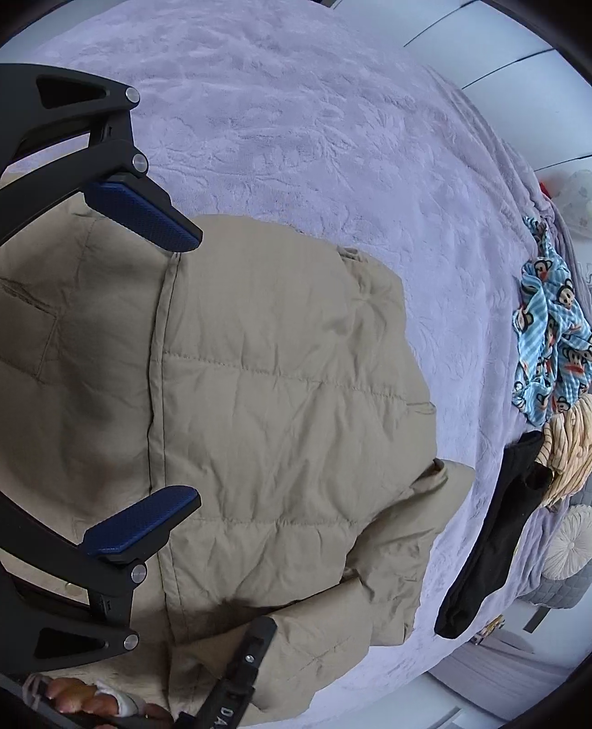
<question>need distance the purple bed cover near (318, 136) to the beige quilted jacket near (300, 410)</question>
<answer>9.6 in</answer>
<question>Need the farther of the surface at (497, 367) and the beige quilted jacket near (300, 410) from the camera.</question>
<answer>the surface at (497, 367)</answer>
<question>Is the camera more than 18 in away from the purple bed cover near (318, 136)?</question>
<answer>no</answer>
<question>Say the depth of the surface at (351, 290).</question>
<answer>7.1 in</answer>
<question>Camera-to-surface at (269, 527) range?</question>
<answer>6.1 in</answer>
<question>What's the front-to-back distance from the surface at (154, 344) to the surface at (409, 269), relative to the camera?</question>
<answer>4.2 in</answer>
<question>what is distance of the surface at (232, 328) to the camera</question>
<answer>5.6 in</answer>
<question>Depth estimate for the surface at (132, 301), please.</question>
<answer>5.3 in</answer>
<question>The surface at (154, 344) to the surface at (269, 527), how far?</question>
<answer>5.0 in</answer>
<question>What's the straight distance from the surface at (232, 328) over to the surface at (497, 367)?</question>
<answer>14.2 in</answer>
